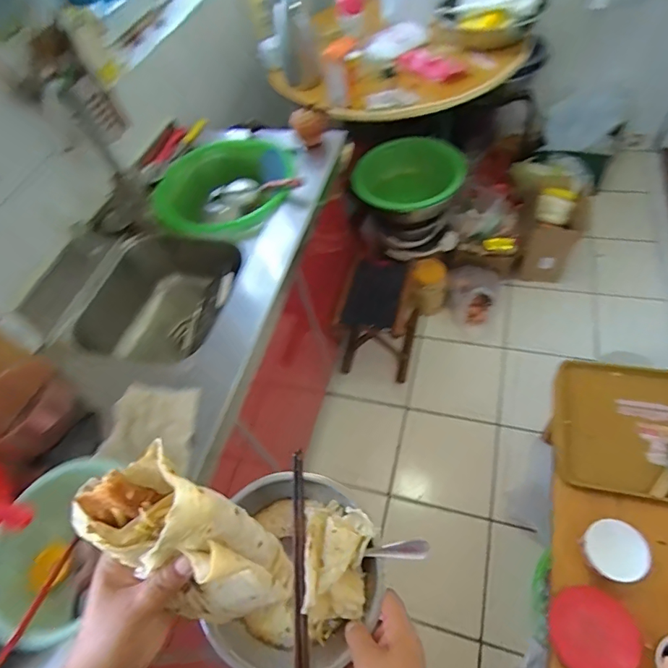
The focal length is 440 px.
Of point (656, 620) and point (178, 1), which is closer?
point (656, 620)

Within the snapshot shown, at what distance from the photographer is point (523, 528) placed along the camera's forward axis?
129.2 centimetres

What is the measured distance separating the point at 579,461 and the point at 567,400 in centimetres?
15.5

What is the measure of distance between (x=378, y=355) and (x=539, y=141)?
137.1cm

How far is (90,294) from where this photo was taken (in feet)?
3.449

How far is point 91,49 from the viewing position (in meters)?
0.966

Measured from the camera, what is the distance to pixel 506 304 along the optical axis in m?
1.751

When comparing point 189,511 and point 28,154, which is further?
point 28,154

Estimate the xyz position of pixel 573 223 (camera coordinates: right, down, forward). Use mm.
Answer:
(920, -423, 1676)

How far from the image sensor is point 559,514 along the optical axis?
973mm

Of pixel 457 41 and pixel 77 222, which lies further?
pixel 457 41

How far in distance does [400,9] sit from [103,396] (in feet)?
5.242

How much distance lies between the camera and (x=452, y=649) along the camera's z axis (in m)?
1.186

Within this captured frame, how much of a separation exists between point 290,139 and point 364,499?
3.680ft

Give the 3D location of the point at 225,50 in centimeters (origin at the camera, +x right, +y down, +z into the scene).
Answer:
(-37.2, -97.0, 149.3)

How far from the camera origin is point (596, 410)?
3.498 ft

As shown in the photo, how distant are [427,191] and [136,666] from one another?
151.7cm

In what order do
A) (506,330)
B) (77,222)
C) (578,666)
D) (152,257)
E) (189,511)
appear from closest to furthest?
(189,511), (578,666), (77,222), (152,257), (506,330)

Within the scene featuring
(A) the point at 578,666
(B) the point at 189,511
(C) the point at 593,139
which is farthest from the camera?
(C) the point at 593,139

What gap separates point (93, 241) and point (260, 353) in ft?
1.905

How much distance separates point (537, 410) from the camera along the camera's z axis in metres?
1.570

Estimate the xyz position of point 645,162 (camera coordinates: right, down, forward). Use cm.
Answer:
(136.9, -75.3, 191.5)

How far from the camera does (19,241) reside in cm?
97.8
